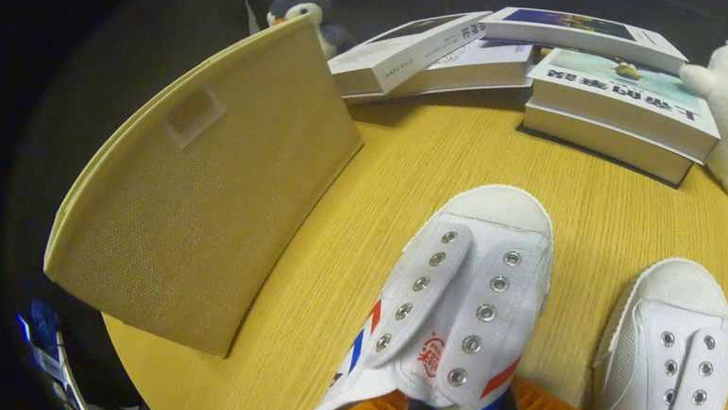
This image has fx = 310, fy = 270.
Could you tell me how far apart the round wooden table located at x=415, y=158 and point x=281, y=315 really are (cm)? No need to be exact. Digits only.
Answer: 19
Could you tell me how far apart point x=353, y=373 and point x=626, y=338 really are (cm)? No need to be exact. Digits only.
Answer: 13
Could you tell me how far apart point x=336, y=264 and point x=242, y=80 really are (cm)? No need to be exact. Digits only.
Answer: 17
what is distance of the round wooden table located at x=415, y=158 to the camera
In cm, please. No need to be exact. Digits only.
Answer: 29
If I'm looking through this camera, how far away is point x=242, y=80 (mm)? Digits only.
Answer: 183
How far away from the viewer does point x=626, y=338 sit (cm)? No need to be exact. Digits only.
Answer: 9
